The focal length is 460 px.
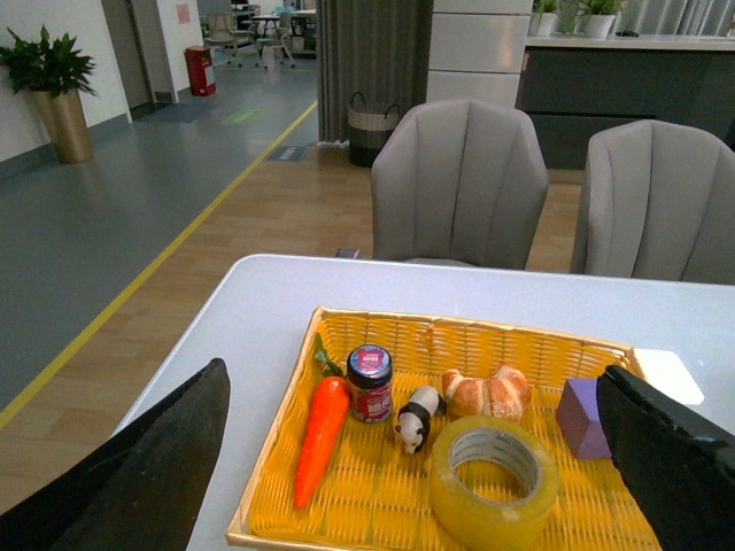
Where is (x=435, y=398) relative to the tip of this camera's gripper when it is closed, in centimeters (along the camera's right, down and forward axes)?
(6.4, 10.3, 38.3)

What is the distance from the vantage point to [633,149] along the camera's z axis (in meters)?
1.005

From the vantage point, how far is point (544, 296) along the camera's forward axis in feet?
2.434

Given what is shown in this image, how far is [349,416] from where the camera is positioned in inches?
19.73

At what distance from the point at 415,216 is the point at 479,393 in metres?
0.772

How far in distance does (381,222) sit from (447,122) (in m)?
0.289

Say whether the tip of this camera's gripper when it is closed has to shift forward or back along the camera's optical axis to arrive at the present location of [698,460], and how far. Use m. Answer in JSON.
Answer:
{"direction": "back", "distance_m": 0.030}

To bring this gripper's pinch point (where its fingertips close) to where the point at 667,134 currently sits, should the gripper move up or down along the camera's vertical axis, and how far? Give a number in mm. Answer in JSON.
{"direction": "up", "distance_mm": 348}

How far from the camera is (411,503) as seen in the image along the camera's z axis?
0.418m

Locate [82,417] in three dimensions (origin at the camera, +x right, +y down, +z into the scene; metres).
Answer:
(-0.880, 0.421, 1.406)

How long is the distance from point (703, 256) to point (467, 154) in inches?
23.65

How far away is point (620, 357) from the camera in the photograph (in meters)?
0.528

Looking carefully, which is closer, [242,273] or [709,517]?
[709,517]

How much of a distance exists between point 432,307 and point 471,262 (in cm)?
53.3

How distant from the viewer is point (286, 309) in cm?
70.6

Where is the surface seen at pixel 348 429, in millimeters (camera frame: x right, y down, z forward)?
(-19, 158, 486)

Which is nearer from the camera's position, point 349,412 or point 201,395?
point 201,395

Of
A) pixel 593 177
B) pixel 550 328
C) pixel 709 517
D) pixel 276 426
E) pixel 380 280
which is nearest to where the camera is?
pixel 709 517

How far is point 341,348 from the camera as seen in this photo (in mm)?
566

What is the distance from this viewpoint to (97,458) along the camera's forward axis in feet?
0.227

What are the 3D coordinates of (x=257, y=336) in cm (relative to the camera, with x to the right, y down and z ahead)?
(-15.4, 7.9, 65.1)

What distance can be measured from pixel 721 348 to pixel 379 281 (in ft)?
1.633

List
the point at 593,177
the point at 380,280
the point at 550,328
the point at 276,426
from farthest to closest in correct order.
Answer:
the point at 593,177, the point at 380,280, the point at 550,328, the point at 276,426

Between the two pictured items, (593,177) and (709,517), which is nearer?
(709,517)

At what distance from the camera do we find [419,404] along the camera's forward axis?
462 millimetres

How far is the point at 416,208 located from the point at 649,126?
21.82 inches

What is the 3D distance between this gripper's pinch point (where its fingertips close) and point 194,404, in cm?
4.4
